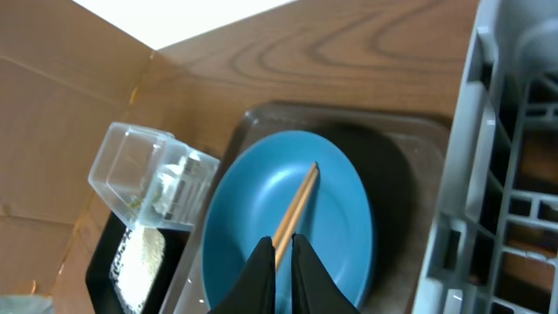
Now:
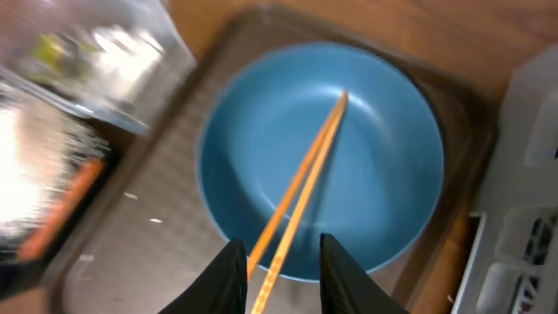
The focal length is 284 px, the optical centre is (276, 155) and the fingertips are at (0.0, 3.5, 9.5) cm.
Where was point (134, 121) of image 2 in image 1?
[180, 224]
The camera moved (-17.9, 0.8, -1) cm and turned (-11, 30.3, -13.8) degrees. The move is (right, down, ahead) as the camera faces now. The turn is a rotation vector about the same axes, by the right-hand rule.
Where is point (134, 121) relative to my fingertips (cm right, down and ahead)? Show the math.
Same point in image 1: (180, 224)
Lens distortion: small
Corrected for the turn = (180, 224) rotated by (11, -30.3, 13.8) degrees = (-58, 127)
Shift in x = -58 - 134 = -192 px
Pixels from centre = -58 - 276 = -334 px
Depth = (focal length * move right - pixels from centre * move ahead) / shift = (284 * (-17.9) - (-334) * (-1)) / (-192) = (-5083.6 - 334) / (-192) = -5417.6 / (-192) = 28.2 cm
Right of the camera = (x - centre x) * depth / focal length = (134 - 276) * 28.2 / 284 = -14.1 cm
Down from the camera = (y - centre y) * depth / focal length = (121 - 155) * 28.2 / 284 = -3.4 cm
From the fingertips = (right, down, depth) - fingertips = (-14.1, -3.4, 28.2) - (0.0, 3.5, 9.5) = (-14.1, -6.9, 18.7) cm
If I closed now, would that point be between the fingertips? no
